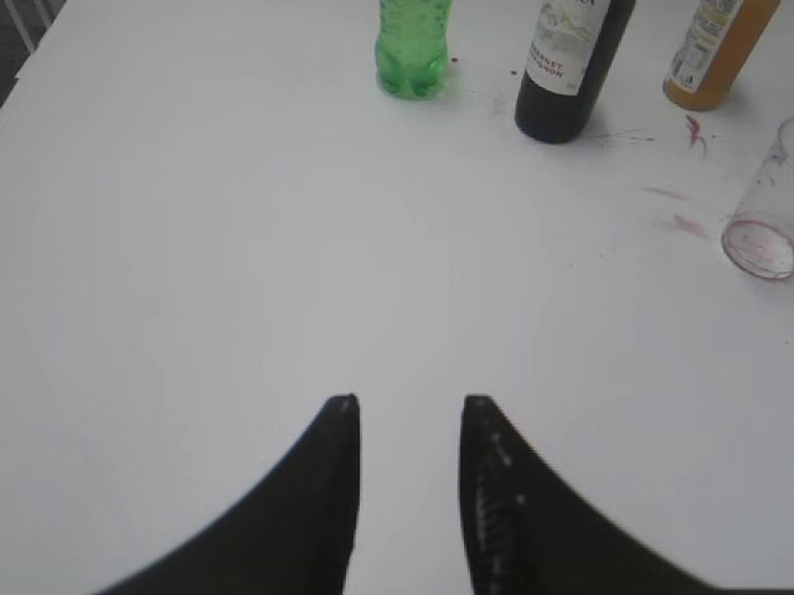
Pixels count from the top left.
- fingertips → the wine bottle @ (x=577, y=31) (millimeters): 364
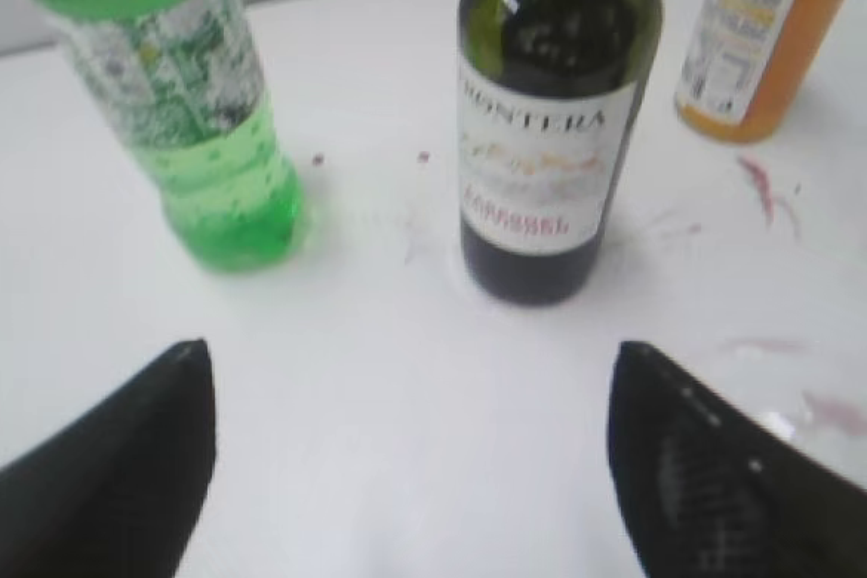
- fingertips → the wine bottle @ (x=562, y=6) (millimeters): 136
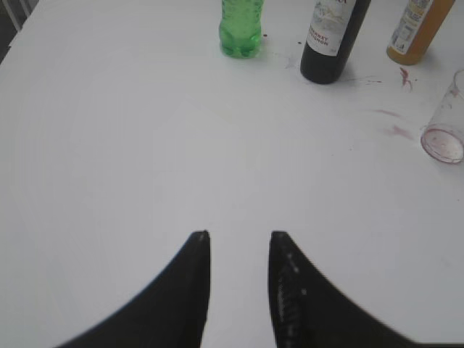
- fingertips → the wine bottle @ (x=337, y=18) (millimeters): 365
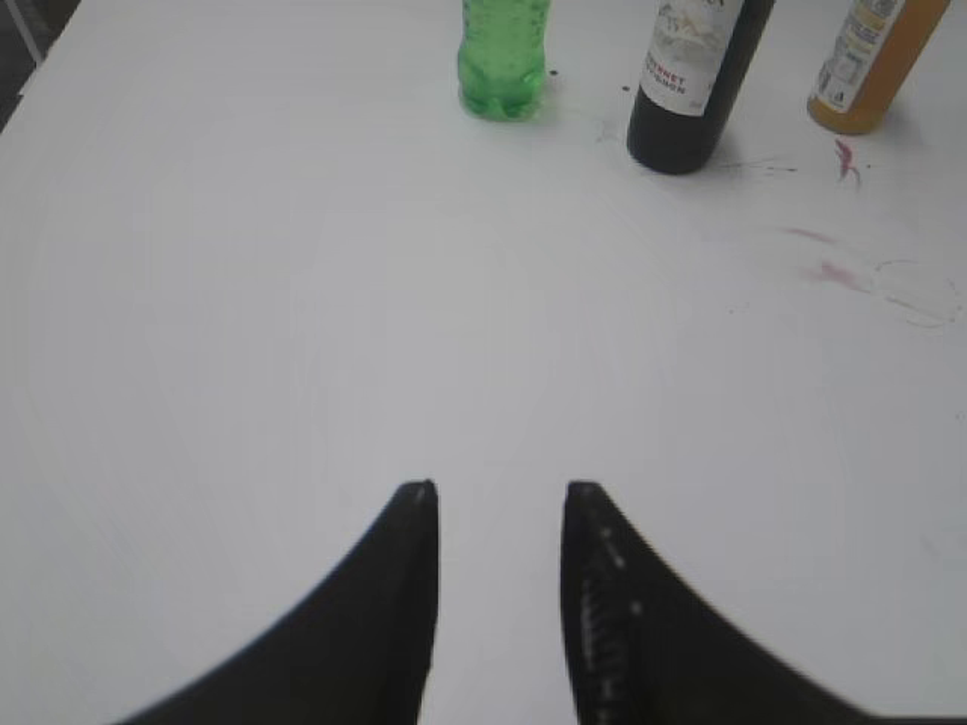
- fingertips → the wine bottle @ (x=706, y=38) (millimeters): 365
